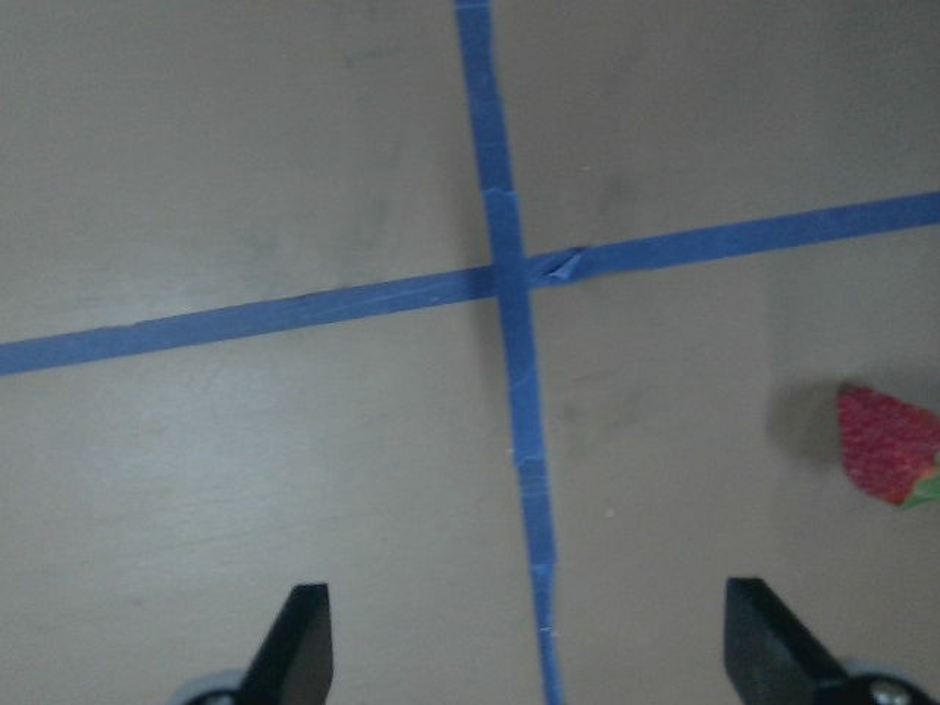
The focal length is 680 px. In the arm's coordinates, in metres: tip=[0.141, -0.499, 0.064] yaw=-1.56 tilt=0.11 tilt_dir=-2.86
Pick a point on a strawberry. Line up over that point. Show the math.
Strawberry: pixel (889, 436)
Going straight down, the gripper lands at: (503, 482)
Error right in the picture: about 0.115 m
Error up in the picture: about 0.021 m
Picture right, in the arm's axes = (cos(yaw), sin(yaw)) = (cos(-1.56), sin(-1.56)) = (0.011, -1.000)
Picture up, in the arm's axes = (-sin(yaw), cos(yaw)) = (1.000, 0.011)
Move = error right * picture right + error up * picture up = 0.115 * (0.011, -1.000) + 0.021 * (1.000, 0.011) = (0.022, -0.115) m
Goal = tip + move = (0.141, -0.499) + (0.022, -0.115) = (0.163, -0.614) m
Distance to move = sqrt(0.022^2 + (-0.115)^2) = 0.117 m
Lined up to begin with (within 0.02 m)? 0.117 >= 0.02, so no
